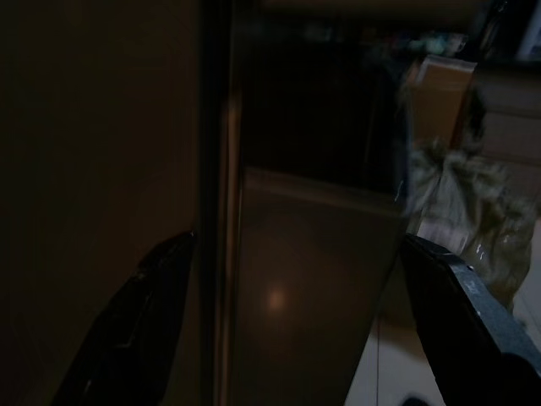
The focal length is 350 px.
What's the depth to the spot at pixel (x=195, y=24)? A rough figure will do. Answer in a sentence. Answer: The spot at pixel (x=195, y=24) appears at a camera distance of 9 cm.
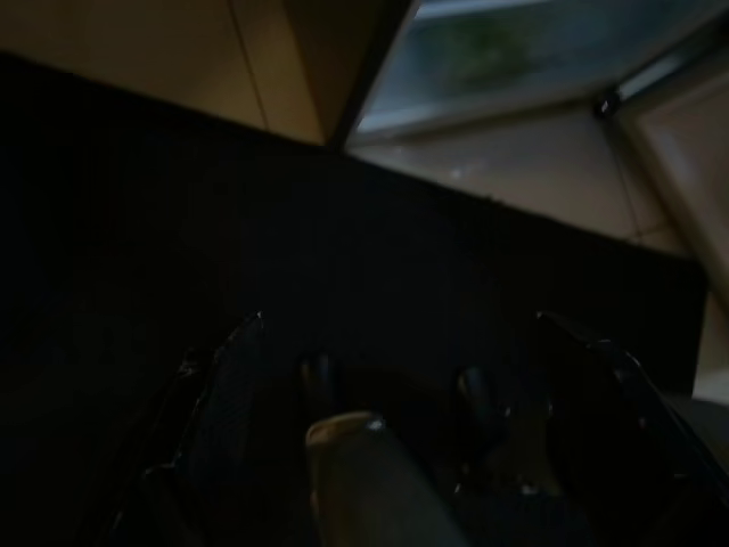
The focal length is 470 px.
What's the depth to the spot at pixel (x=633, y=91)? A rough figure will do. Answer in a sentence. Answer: The spot at pixel (x=633, y=91) appears at a camera distance of 75 cm.
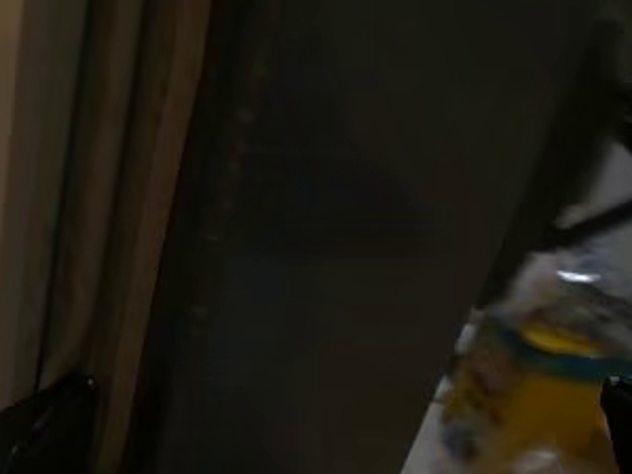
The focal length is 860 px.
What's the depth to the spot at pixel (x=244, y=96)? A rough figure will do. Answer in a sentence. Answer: The spot at pixel (x=244, y=96) appears at a camera distance of 8 cm.
